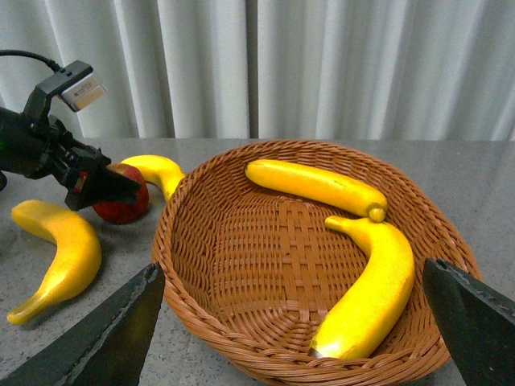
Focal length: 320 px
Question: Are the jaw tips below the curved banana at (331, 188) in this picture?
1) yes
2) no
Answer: 1

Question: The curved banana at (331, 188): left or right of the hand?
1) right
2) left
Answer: 1

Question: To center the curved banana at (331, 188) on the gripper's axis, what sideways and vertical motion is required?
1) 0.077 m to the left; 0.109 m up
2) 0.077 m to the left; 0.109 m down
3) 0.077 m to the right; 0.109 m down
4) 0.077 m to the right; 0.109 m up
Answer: 3

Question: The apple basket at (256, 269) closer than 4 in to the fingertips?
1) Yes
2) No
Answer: 2

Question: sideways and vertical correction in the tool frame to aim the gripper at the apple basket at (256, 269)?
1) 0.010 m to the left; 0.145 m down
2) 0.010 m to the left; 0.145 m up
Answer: 1

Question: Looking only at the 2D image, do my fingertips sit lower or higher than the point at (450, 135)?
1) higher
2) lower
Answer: 2

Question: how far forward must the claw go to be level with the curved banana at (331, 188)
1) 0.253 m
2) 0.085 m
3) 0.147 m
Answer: 1

